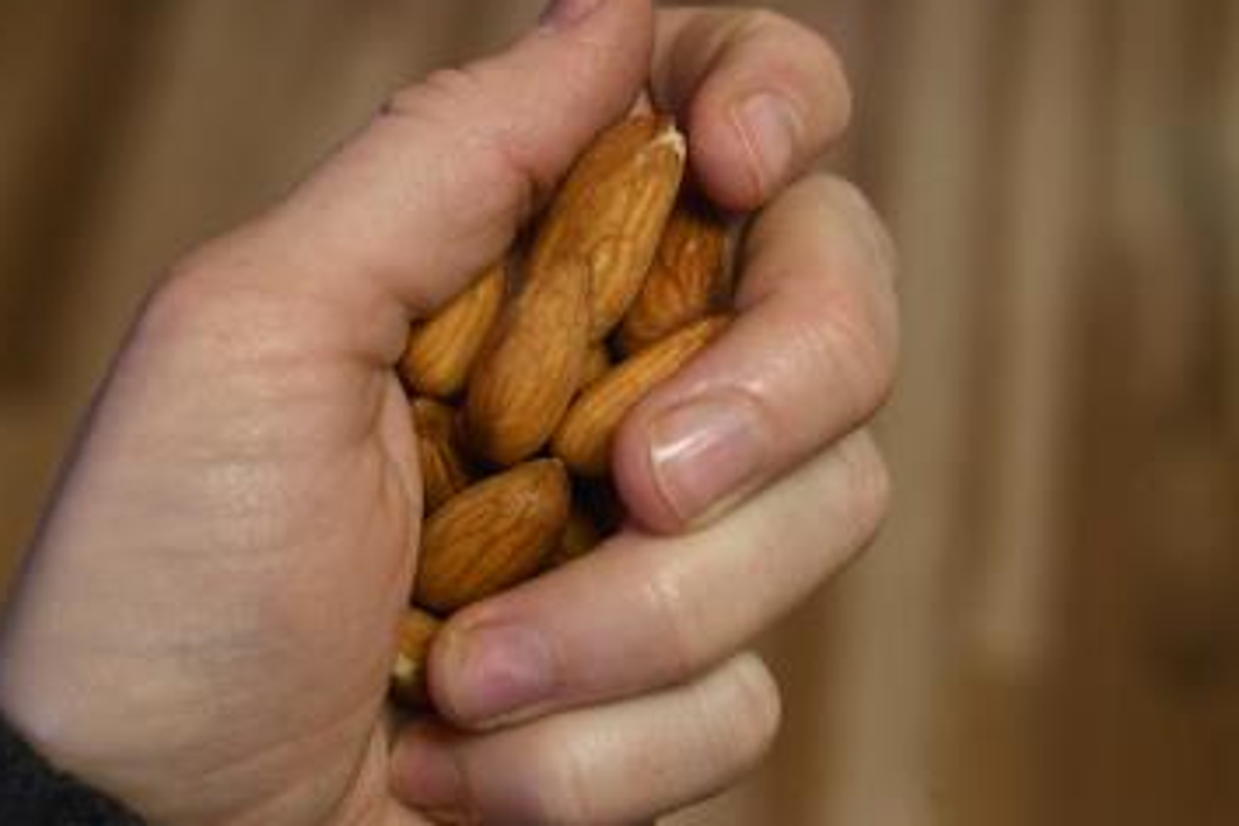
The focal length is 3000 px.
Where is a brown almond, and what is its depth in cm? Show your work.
Position in the image: (614, 211)
Edge pixels: (589, 337), (652, 117)
Size in pixels = sqrt((652 - 589)**2 + (337 - 117)**2) = 229 px
True size ~ 2.3 cm
Distance from the camera = focal length * true size / size in pixels = 3000 * 2.3 / 229 = 30.1 cm
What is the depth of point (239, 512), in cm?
28.2
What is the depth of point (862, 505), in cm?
30.9
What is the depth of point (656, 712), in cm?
29.7
